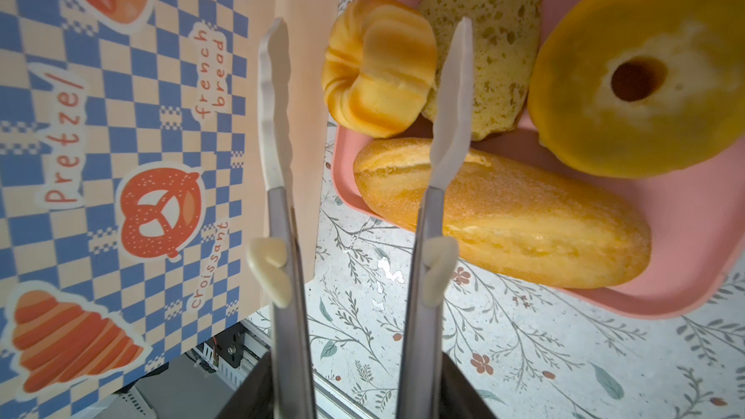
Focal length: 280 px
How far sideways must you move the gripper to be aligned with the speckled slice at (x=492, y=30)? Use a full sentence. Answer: The side offset from the fingertips to the speckled slice at (x=492, y=30) works out to 9.1 centimeters right.
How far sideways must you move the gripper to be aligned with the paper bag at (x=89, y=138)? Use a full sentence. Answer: The side offset from the fingertips to the paper bag at (x=89, y=138) works out to 12.0 centimeters left.
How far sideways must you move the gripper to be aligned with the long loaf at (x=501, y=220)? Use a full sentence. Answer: The side offset from the fingertips to the long loaf at (x=501, y=220) works out to 8.8 centimeters right.
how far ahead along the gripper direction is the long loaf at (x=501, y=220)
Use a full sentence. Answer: The gripper's remaining advance to be level with the long loaf at (x=501, y=220) is 8.5 centimeters.
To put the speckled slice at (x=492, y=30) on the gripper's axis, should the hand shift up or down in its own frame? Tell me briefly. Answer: It's up in the gripper's frame.
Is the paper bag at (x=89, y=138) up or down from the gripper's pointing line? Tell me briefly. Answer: Move up.
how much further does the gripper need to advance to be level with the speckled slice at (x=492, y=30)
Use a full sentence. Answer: Measured along the approach axis, the fingertips are short of the speckled slice at (x=492, y=30) by 15.0 centimeters.
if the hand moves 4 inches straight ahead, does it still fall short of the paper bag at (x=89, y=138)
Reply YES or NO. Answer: NO
